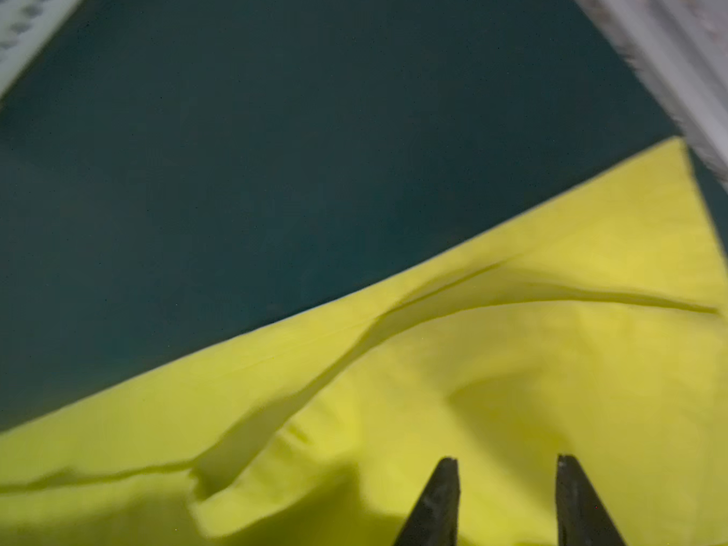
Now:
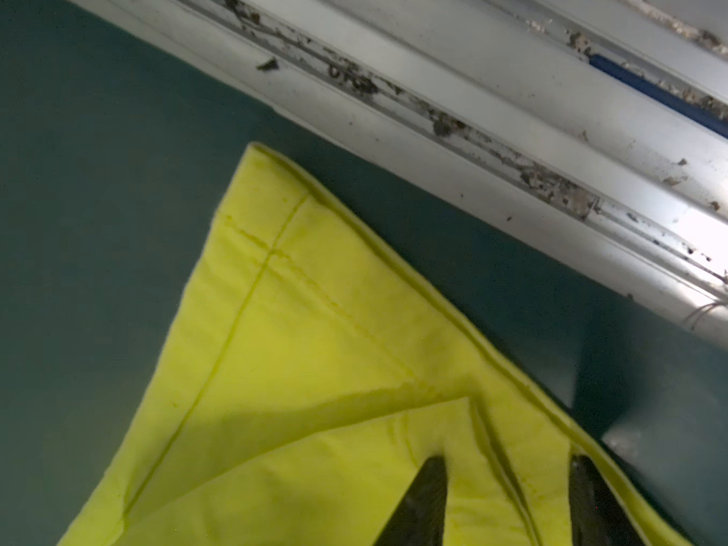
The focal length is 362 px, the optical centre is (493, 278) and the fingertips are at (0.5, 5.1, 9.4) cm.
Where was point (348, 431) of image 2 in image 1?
[634, 308]
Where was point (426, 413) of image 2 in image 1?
[690, 315]
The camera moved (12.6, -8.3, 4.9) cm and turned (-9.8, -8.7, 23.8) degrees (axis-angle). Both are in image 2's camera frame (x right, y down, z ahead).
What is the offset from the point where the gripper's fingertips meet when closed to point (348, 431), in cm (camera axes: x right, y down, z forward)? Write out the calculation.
Match in image 1: (634, 308)
Lens distortion: small
Without the rotation = (634, 308) rotated by (9.8, 8.7, -23.8) degrees = (690, 170)
Disparity in x = 690 - 348 = 342 px
Pixels from centre = 690 - 493 = 197 px
Depth = (focal length * move right - pixels from centre * move ahead) / disparity = (362 * 12.6 - 197 * 4.9) / 342 = (4561.2 - 965.3) / 342 = 3595.9 / 342 = 10.5 cm
Right of the camera ≈ -4.2 cm
Down from the camera ≈ 4.2 cm
Offset = (right, down, depth) - fingertips = (-4.2, 4.2, 10.5) - (0.5, 5.1, 9.4) = (-4.7, -0.9, 1.1) cm
If I closed now, would that point be between the fingertips? maybe
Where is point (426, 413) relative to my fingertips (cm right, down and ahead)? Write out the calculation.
Match in image 1: (690, 315)
Lens distortion: small
Without the rotation = (690, 315) rotated by (9.8, 8.7, -23.8) degrees = (756, 150)
Disparity in x = 756 - 426 = 330 px
Pixels from centre = 756 - 493 = 263 px
Depth = (focal length * move right - pixels from centre * move ahead) / disparity = (362 * 12.6 - 263 * 4.9) / 330 = (4561.2 - 1288.7) / 330 = 3272.5 / 330 = 9.9 cm
Right of the camera ≈ -1.8 cm
Down from the camera ≈ 3.5 cm
Offset = (right, down, depth) - fingertips = (-1.8, 3.5, 9.9) - (0.5, 5.1, 9.4) = (-2.3, -1.6, 0.5) cm
If I closed now, would that point be between the fingertips? maybe
